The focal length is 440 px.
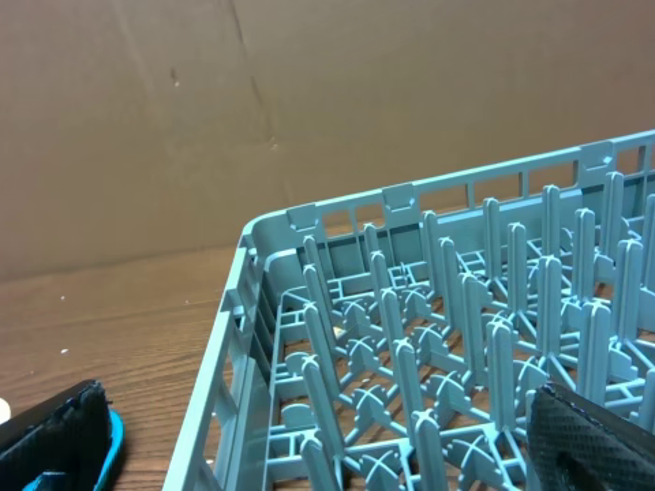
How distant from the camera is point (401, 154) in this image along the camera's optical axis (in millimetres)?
584

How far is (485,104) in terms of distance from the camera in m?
0.548

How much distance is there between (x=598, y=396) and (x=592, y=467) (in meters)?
0.219

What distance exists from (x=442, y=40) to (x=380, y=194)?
0.230 meters

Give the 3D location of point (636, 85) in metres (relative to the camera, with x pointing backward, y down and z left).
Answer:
(-0.527, -0.190, -0.367)

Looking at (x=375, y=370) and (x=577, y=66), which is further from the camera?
(x=577, y=66)

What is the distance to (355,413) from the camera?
0.313m

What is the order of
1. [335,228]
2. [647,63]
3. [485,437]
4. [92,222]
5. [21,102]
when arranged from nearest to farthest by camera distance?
[485,437], [335,228], [647,63], [21,102], [92,222]

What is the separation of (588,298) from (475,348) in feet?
0.400

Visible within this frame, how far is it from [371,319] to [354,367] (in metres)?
0.060

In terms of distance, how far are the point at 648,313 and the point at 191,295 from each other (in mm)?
461

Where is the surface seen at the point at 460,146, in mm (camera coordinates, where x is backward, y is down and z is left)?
(-574, -128, -172)

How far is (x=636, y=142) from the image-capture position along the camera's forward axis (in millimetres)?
412

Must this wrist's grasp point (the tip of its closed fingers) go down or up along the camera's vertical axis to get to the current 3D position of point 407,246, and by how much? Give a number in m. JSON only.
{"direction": "up", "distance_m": 0.034}

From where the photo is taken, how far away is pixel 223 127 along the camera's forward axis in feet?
1.923

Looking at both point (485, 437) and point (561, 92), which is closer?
point (485, 437)

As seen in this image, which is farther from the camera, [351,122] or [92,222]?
[92,222]

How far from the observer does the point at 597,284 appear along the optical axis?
0.386m

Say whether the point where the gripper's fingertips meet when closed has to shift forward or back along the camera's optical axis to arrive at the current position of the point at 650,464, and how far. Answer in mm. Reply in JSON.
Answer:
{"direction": "back", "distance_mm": 31}

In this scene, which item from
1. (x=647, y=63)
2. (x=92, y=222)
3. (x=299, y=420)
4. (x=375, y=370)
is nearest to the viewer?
(x=299, y=420)

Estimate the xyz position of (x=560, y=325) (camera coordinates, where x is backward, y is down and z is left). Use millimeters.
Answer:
(-309, 55, -162)

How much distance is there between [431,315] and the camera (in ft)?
1.278

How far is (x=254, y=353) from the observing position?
330 mm

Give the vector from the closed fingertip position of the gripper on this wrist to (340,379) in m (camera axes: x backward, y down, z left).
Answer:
(-0.257, 0.072, -0.013)

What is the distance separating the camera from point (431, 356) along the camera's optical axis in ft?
1.116

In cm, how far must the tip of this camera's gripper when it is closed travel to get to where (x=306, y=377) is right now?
15.9

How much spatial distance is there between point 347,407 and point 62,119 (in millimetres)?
555
